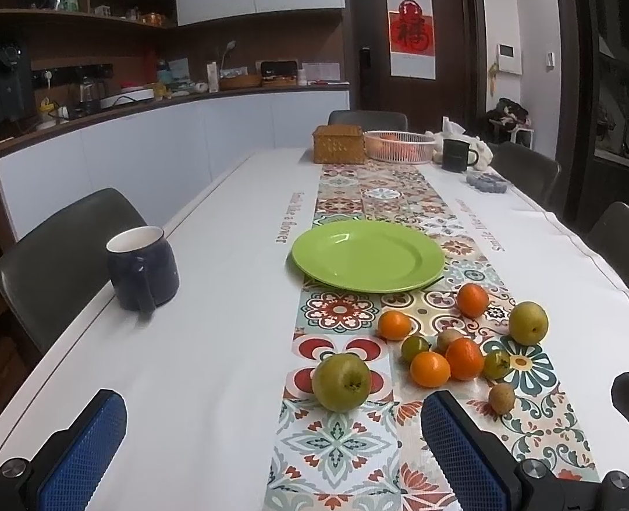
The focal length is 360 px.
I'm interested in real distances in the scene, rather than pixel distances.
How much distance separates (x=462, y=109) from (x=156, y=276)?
258.8cm

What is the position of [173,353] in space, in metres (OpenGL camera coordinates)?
(-0.147, -0.102, -0.344)

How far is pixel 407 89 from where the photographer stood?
2.32 metres

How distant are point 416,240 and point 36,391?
1.811 feet

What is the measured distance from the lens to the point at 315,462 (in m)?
0.24

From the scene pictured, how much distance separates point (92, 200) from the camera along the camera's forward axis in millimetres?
566

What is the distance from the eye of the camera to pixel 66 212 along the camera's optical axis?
49.9 centimetres

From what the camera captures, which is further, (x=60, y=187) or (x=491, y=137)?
(x=491, y=137)

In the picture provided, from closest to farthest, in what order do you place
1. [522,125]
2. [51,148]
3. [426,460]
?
1. [426,460]
2. [51,148]
3. [522,125]

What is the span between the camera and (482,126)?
220.8 centimetres

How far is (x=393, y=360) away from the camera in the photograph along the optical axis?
33.7 centimetres

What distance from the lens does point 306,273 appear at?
1.603 ft

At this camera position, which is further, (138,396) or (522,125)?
(522,125)

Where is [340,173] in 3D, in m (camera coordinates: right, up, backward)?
(0.074, 0.228, -0.981)

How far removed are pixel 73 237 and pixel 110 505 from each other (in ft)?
1.48

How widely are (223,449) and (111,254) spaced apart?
267 millimetres

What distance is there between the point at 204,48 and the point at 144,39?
42.6 cm

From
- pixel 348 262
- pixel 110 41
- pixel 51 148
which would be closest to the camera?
pixel 348 262

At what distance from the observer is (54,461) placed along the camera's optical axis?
0.06 meters

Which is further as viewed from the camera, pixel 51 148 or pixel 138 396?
pixel 51 148

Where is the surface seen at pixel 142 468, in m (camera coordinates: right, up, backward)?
(-0.132, -0.166, -0.220)

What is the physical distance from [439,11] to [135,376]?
278.1cm

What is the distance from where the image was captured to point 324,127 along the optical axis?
3.895 feet
